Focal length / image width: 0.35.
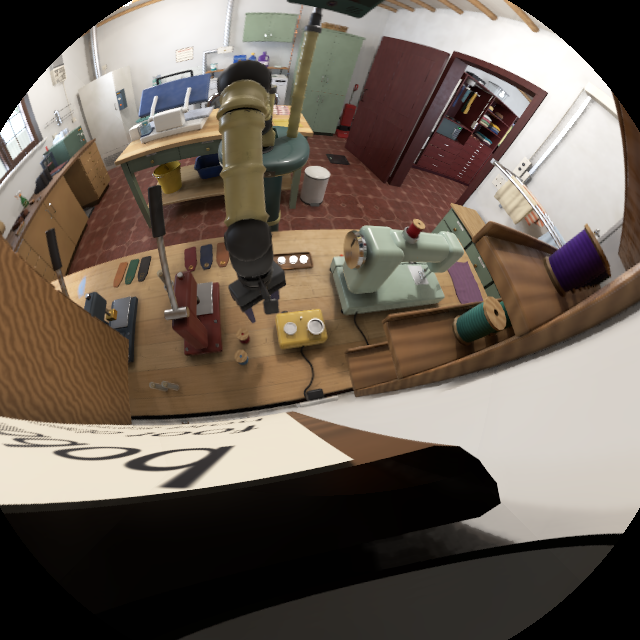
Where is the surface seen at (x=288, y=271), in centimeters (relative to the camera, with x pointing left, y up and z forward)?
(10.9, 16.8, 75.7)

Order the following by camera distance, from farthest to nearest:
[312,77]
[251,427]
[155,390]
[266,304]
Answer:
[312,77]
[155,390]
[266,304]
[251,427]

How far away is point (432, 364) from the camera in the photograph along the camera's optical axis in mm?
195

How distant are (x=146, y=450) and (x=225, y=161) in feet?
1.17

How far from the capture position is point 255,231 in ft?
0.99

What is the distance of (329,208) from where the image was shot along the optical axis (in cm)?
215.6

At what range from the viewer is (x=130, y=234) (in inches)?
63.17

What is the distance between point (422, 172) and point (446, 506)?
4498mm

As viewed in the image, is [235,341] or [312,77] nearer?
[235,341]

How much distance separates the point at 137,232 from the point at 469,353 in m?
2.65

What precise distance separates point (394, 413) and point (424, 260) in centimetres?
62.3

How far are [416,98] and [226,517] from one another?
120.15 inches

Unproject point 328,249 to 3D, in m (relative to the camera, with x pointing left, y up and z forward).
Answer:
(-0.033, 0.270, 0.829)

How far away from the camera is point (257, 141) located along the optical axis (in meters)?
0.25

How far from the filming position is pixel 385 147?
87.53 inches

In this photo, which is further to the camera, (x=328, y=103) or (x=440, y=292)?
(x=328, y=103)

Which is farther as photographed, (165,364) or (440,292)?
(440,292)

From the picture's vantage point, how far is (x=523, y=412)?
1.02 inches

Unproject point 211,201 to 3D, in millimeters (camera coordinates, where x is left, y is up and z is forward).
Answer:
(1134, 1239, 1922)

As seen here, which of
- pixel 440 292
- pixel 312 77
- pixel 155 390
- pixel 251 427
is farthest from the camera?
pixel 312 77

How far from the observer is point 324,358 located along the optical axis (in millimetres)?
668

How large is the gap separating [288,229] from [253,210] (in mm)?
1789

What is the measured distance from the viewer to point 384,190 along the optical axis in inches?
99.69
